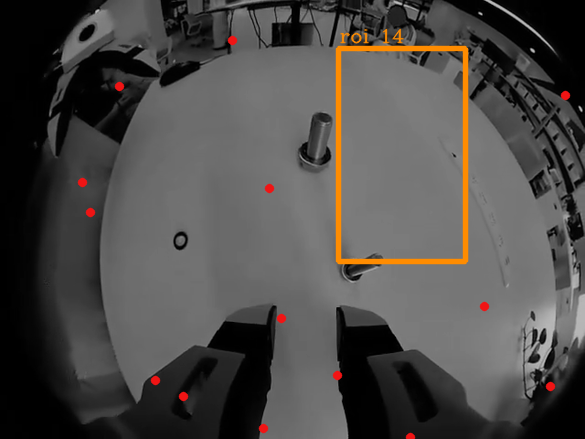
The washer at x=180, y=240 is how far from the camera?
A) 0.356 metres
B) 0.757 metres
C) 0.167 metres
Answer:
C
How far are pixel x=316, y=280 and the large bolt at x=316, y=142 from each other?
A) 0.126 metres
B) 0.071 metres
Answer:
A
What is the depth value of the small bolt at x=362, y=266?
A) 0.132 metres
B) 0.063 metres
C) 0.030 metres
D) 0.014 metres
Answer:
A
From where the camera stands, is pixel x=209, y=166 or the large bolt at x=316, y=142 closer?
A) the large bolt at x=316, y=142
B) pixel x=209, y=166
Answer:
A
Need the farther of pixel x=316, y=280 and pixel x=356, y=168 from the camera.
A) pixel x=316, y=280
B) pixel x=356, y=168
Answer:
B
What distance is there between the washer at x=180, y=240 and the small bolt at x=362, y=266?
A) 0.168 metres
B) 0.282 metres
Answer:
A
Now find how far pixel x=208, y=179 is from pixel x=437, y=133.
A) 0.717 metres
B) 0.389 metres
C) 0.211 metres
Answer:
B
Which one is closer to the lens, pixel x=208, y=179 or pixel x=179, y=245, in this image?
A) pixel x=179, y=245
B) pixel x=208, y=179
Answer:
A
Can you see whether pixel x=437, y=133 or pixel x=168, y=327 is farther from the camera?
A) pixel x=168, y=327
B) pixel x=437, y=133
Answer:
B
